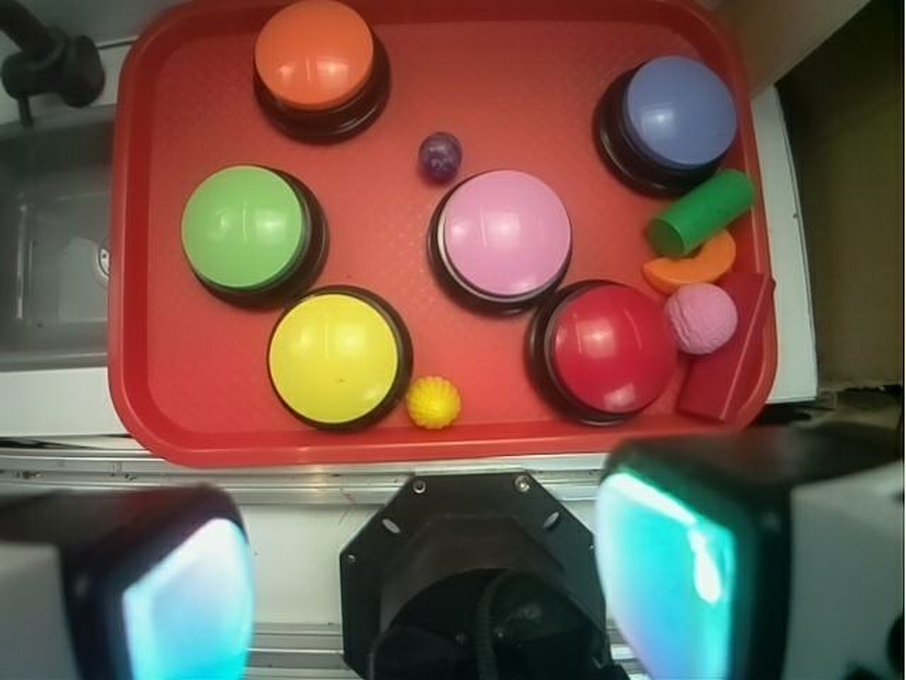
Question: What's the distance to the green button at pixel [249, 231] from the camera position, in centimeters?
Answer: 25.3 centimeters.

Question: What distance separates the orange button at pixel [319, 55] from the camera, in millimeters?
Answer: 257 millimeters.

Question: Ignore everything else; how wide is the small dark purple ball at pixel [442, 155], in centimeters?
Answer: 2.5 centimeters.

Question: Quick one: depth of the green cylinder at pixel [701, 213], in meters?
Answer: 0.262 meters.

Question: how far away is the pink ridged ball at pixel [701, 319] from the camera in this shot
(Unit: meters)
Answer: 0.258 meters.

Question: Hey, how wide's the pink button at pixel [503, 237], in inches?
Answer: 3.0 inches.

